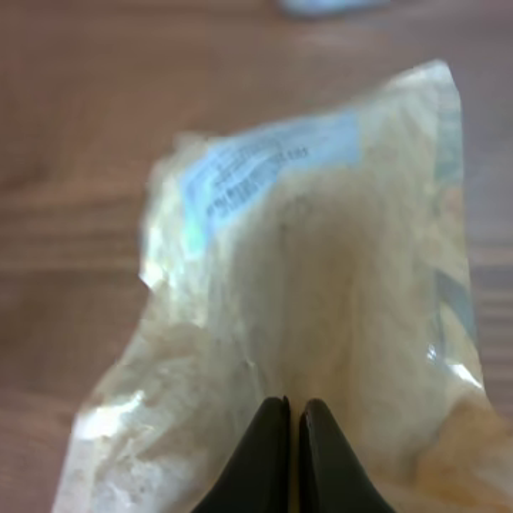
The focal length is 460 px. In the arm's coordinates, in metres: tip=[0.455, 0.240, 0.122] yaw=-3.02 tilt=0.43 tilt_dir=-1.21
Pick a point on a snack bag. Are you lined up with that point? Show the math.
Snack bag: pixel (307, 275)
Spot straight below the gripper: (326, 326)
Gap right in the picture ≈ -0.008 m
Gap up in the picture ≈ 0.024 m
Picture right, in the arm's axes = (cos(yaw), sin(yaw)) = (cos(-3.02), sin(-3.02)) = (-0.993, -0.121)
Picture up, in the arm's axes = (-sin(yaw), cos(yaw)) = (0.121, -0.993)
Move = gap right * picture right + gap up * picture up = -0.008 * (-0.993, -0.121) + 0.024 * (0.121, -0.993) = (0.011, -0.023) m
New position = tip + move = (0.455, 0.240) + (0.011, -0.023) = (0.466, 0.217) m
Distance to move = sqrt(0.011^2 + (-0.023)^2) = 0.025 m
Lined up (within 0.02 m)? 0.025 >= 0.02, so no
